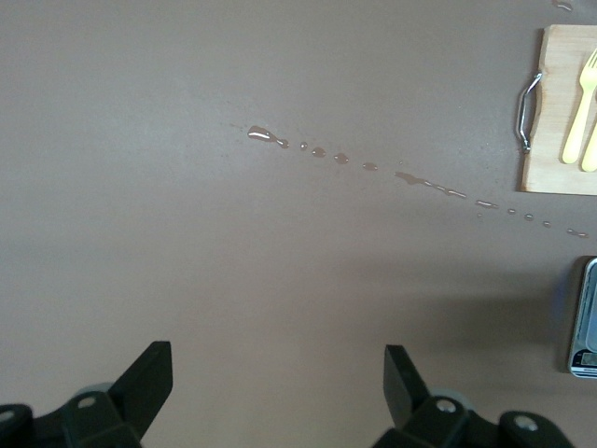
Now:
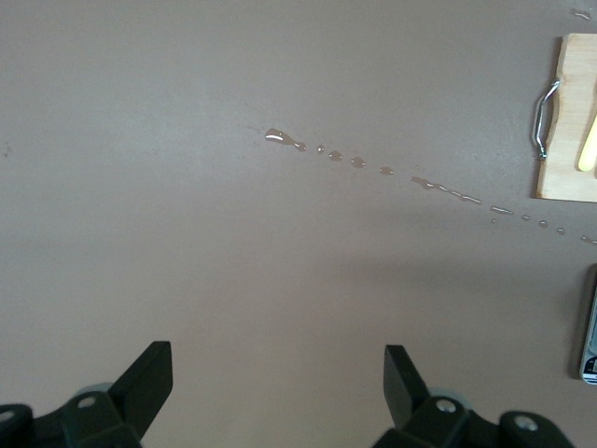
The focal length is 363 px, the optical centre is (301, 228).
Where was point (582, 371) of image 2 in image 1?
[570, 365]
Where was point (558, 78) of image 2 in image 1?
[540, 70]
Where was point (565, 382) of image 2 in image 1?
[555, 376]
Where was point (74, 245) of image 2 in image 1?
[59, 247]
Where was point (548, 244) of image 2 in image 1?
[534, 237]
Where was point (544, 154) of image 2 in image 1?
[528, 147]
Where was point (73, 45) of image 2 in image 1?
[53, 45]
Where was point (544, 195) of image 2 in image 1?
[529, 188]
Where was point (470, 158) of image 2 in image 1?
[454, 152]
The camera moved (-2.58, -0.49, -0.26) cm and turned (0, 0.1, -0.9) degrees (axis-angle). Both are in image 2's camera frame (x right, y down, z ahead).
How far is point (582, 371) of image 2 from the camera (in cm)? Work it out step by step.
Same point in image 1: (570, 365)
Lens distortion: small
Corrected for the turn = (570, 365) rotated by (0, -0.1, 0.9) degrees = (567, 369)
Shift in x = 567 - 582 = -15 px
Pixels from centre = 567 - 301 = 266 px
Depth = (focal length * move right - pixels from centre * move ahead) / shift = (363 * (-2.58) - 266 * (-0.26)) / (-15) = (-936.54 - (-69.16)) / (-15) = -867.38 / (-15) = 57.8 cm
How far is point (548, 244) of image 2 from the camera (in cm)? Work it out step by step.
Same point in image 1: (534, 237)
Lens distortion: small
Corrected for the turn = (534, 237) rotated by (0, -0.1, 0.9) degrees = (533, 241)
Shift in x = 533 - 548 = -15 px
Pixels from centre = 533 - 301 = 232 px
Depth = (focal length * move right - pixels from centre * move ahead) / shift = (363 * (-2.58) - 232 * (-0.26)) / (-15) = (-936.54 - (-60.32)) / (-15) = -876.22 / (-15) = 58.4 cm
